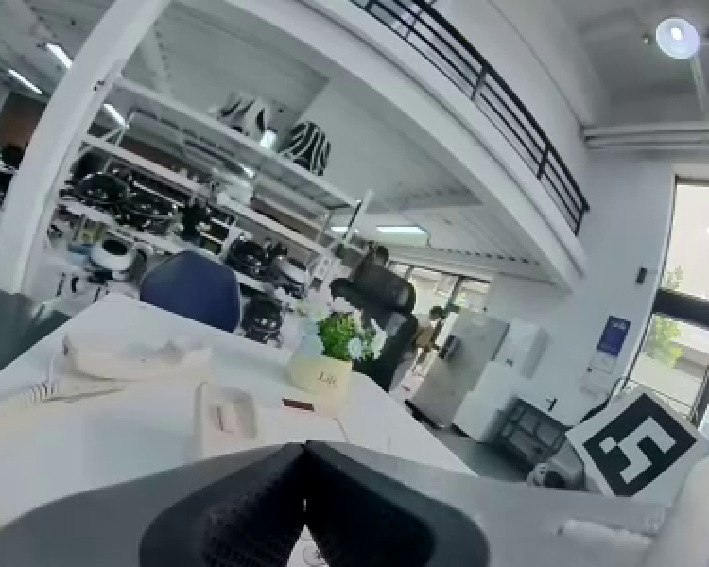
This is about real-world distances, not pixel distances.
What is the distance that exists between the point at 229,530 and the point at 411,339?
4.642ft

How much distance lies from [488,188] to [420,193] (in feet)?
4.239

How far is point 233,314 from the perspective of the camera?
112.6 cm

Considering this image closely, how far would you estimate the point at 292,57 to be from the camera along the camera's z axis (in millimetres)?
2073

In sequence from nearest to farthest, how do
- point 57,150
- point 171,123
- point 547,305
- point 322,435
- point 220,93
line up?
point 322,435 < point 57,150 < point 171,123 < point 220,93 < point 547,305

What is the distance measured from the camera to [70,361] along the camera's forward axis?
189 mm

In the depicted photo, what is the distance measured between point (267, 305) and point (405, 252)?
336.5 cm

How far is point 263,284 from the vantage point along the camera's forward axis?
6.086 feet

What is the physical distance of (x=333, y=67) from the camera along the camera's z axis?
172.6 cm

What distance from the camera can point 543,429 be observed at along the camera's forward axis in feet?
9.805

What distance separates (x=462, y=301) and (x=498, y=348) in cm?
123.9

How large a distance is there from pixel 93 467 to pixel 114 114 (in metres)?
6.278

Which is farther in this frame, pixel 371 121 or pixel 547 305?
pixel 547 305

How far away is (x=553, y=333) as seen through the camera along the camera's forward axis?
3.436 m

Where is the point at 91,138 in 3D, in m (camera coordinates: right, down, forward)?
(-1.585, -0.948, 1.223)

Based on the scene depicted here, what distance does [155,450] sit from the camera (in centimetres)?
19.7

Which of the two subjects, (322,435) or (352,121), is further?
(352,121)

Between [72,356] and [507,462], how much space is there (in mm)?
4029

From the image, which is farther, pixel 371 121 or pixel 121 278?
pixel 371 121

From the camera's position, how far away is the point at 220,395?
9.08 inches

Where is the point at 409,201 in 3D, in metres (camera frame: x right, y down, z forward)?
(0.756, -1.112, 3.850)

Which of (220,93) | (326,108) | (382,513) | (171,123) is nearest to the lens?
(382,513)

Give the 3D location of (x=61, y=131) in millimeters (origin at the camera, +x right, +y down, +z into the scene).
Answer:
(-1650, -940, 1029)
